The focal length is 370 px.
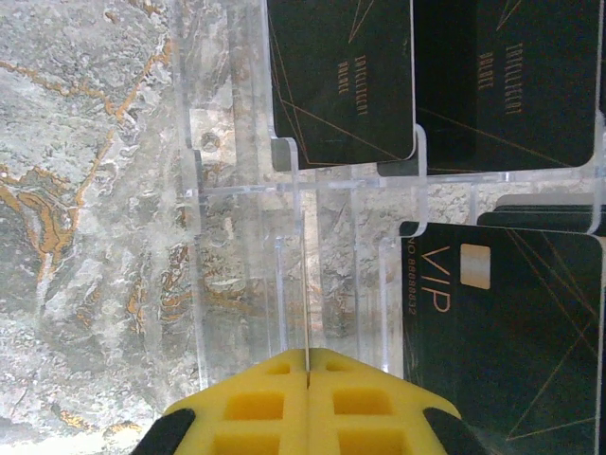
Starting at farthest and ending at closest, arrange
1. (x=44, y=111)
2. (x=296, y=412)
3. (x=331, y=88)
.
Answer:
1. (x=44, y=111)
2. (x=331, y=88)
3. (x=296, y=412)

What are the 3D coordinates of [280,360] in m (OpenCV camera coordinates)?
(-0.005, 0.030, 0.084)

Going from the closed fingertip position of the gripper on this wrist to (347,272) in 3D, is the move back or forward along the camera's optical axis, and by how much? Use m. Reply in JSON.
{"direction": "forward", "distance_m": 0.069}

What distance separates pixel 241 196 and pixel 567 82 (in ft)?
0.360

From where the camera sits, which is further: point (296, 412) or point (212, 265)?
point (212, 265)

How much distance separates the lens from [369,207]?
0.155 metres

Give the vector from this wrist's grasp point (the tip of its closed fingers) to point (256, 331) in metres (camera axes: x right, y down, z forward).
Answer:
(-0.021, 0.008, 0.062)

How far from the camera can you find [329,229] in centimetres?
15.8

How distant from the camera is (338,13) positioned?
83mm

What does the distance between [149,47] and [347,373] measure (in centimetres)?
12.9

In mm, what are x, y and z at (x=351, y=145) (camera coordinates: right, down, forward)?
(11, -19, 86)

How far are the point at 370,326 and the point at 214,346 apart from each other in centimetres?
6.8

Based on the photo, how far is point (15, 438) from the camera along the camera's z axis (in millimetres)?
134

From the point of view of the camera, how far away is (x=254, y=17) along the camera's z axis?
14.3cm

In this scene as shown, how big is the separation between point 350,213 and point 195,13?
9.7cm

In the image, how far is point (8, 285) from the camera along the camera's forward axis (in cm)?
12.9

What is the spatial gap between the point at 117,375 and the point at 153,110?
0.102 metres

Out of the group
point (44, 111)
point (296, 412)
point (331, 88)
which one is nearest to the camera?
point (296, 412)

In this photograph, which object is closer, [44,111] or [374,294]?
[44,111]

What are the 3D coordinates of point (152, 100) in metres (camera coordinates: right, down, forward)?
(-0.056, -0.047, 0.135)

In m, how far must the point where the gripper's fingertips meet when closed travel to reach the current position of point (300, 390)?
0.023

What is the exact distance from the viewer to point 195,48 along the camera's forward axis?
13.8cm

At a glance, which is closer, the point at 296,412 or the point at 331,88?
the point at 296,412

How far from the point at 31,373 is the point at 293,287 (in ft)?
0.333

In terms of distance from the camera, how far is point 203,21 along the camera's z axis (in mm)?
137

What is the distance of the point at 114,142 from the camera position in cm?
13.3

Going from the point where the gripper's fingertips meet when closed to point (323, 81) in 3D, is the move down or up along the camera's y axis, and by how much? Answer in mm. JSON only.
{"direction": "up", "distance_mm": 71}
